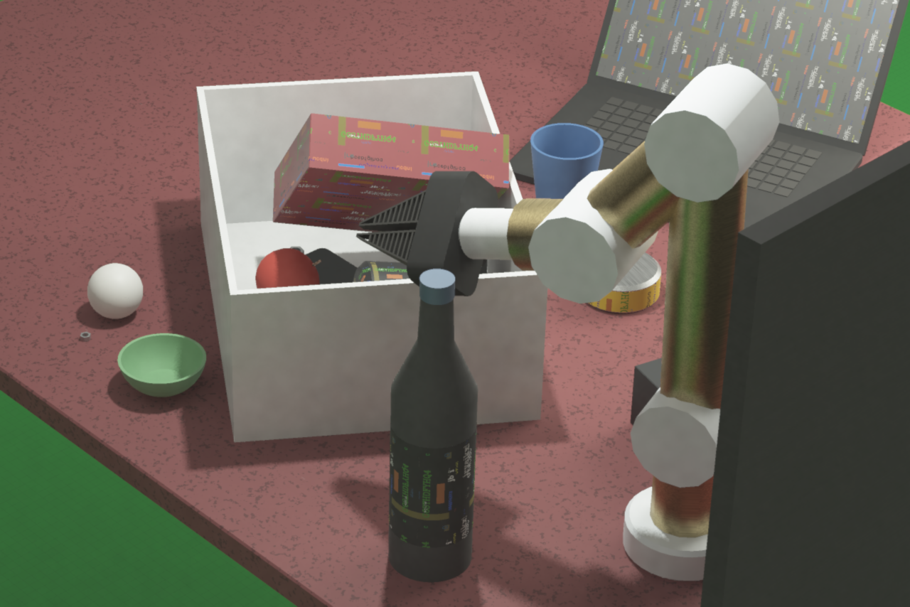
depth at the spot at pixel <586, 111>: 307 cm.
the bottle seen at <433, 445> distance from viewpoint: 228 cm.
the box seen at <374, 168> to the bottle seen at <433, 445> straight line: 39 cm.
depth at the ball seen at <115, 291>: 267 cm.
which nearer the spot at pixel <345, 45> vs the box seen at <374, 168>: The box seen at <374, 168>.
